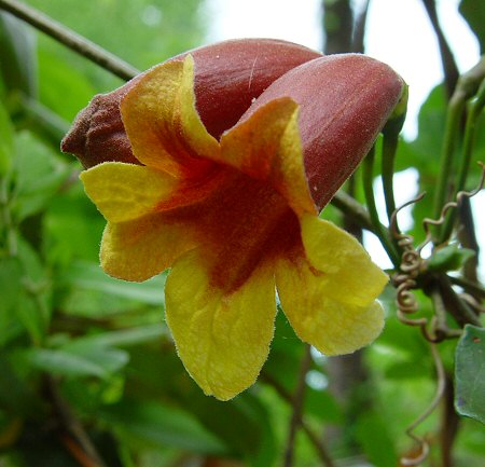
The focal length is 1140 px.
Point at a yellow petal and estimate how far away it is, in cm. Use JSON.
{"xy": [220, 325], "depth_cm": 15.3}
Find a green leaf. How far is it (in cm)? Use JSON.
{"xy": [160, 426], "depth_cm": 25.8}
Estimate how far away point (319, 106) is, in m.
0.149
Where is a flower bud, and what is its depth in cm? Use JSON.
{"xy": [210, 88], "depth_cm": 15.7}
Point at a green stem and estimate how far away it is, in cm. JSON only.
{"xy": [392, 151], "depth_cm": 17.2}
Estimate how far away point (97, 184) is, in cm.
14.8
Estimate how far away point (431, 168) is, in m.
0.239
